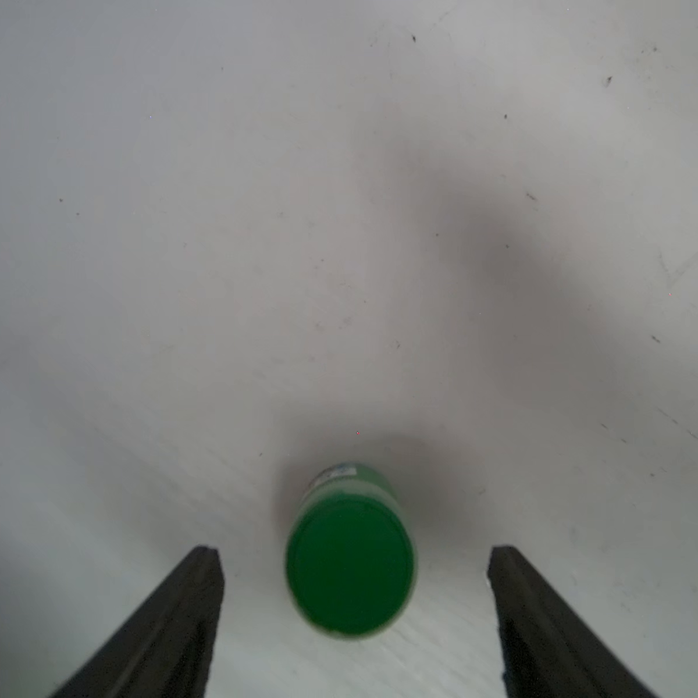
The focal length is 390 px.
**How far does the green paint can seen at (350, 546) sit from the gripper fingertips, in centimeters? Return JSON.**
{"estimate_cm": 0.6}

